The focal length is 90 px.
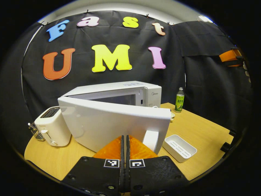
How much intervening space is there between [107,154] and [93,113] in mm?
96

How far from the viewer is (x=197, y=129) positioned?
0.34 metres

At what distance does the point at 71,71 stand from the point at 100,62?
0.23m

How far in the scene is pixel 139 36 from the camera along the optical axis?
65.1 centimetres

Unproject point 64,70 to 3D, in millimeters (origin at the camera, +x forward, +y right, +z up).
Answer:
(476, -484, 236)

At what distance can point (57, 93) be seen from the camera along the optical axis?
47.7 cm

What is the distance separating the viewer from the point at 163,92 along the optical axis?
2.719 feet

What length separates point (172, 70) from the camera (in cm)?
80.1

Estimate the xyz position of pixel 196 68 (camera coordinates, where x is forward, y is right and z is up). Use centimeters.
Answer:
(77.0, 80.7, 40.8)

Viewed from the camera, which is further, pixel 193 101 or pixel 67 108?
pixel 193 101

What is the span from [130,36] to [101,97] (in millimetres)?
744

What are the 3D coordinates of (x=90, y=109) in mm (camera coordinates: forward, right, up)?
(151, -77, -25)

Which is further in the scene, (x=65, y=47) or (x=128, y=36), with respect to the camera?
(x=128, y=36)

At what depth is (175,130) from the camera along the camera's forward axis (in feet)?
1.22

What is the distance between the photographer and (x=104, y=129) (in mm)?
157

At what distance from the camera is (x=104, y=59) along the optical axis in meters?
0.60

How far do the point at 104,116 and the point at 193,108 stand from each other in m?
1.10

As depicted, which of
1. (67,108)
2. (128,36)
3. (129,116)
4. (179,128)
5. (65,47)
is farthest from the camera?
(128,36)

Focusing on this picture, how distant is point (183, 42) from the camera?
0.71m

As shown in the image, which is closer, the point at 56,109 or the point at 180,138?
the point at 180,138

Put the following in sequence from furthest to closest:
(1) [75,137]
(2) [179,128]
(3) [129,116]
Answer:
(2) [179,128] > (1) [75,137] > (3) [129,116]

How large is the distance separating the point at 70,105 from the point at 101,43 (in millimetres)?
661

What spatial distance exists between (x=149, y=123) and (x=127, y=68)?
65.9cm
